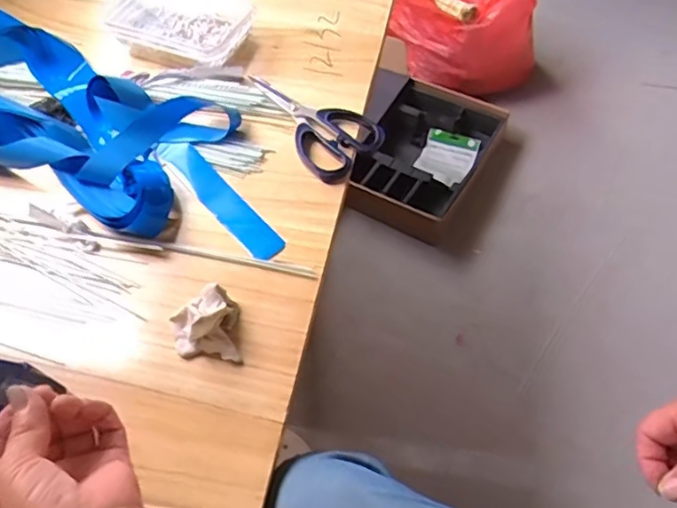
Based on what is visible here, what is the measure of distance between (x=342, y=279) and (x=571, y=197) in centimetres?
56.0

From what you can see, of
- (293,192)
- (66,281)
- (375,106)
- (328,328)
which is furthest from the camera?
(375,106)

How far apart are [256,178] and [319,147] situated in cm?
8.1

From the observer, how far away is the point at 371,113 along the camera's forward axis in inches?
50.83

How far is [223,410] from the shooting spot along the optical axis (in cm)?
48.9

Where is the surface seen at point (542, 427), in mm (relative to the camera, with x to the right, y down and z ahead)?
(368, 313, 1024)

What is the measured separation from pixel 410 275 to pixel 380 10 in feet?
1.665

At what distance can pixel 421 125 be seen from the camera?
4.301 feet

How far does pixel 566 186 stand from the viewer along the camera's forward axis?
4.100ft

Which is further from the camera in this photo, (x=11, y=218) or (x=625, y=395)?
(x=625, y=395)

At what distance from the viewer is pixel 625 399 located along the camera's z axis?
1282 mm

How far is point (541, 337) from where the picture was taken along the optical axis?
1.175 meters

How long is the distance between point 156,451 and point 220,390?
71 mm

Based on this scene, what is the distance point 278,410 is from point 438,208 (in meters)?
0.813

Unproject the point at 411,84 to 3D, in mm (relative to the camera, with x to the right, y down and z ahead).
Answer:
(169, -393, 1320)

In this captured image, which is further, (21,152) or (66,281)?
(21,152)

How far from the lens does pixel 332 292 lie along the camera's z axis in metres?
1.054

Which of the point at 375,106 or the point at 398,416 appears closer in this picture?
the point at 398,416

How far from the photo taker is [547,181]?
1.250 m

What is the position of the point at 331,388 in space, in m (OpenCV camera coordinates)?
(-0.013, 0.248, 1.046)

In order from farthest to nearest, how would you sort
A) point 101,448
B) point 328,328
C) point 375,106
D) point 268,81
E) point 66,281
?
point 375,106, point 328,328, point 268,81, point 66,281, point 101,448

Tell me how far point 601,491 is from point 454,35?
3.112ft

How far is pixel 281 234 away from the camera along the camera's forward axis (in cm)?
59.3
